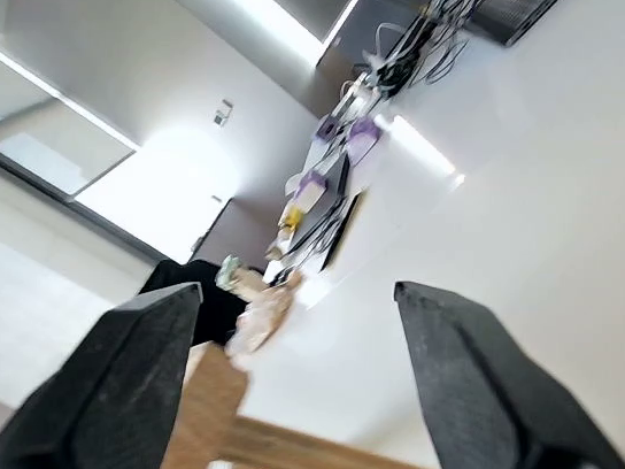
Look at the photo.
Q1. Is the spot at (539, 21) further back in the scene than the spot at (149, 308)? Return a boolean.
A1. True

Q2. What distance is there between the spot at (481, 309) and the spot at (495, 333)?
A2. 0.8 cm

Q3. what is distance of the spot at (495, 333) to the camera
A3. 6.6 cm

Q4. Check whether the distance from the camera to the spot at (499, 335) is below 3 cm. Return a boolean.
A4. False

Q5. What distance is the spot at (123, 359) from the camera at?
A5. 6.1 cm

